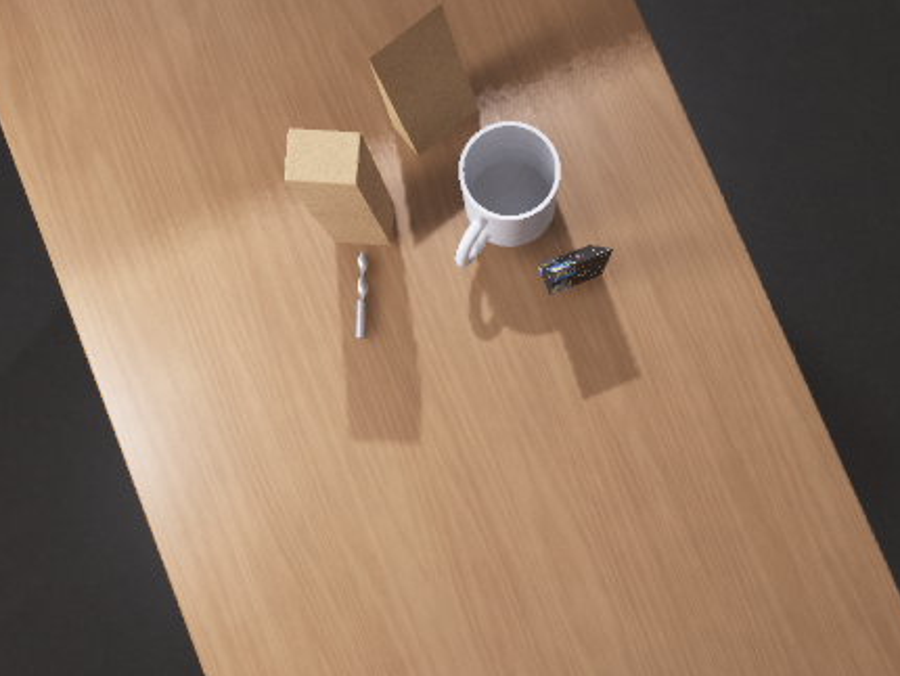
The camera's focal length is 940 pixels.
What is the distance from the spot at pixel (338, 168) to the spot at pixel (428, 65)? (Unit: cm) 15 cm
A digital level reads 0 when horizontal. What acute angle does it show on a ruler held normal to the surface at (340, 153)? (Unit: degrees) 90°
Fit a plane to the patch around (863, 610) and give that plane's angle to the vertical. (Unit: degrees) 90°
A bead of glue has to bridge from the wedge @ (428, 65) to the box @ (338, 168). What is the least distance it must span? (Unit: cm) 5 cm
